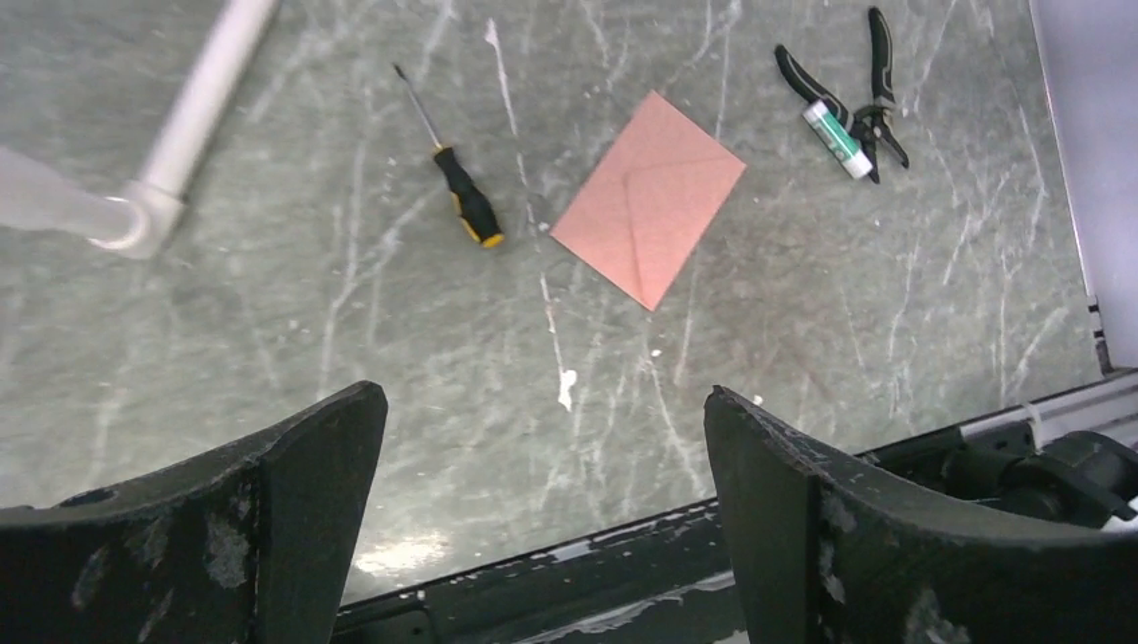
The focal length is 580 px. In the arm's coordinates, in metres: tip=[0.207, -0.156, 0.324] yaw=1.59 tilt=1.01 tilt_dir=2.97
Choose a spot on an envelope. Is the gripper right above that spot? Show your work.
Envelope: at (634, 222)
Spot straight below the gripper: (443, 382)
Error right in the picture ≈ 0.155 m
Error up in the picture ≈ 0.138 m
Picture right, in the arm's axes = (cos(yaw), sin(yaw)) = (cos(1.59), sin(1.59)) = (-0.019, 1.000)
Picture up, in the arm's axes = (-sin(yaw), cos(yaw)) = (-1.000, -0.019)
Move = error right · picture right + error up · picture up = 0.155 · (-0.019, 1.000) + 0.138 · (-1.000, -0.019) = (-0.141, 0.152) m
Target = tip + move = (0.207, -0.156) + (-0.141, 0.152) = (0.066, -0.004) m
Length of the move = √((-0.141)² + 0.152²) = 0.207 m
Lined up (within 0.02 m)? 0.207 ≥ 0.02, so no
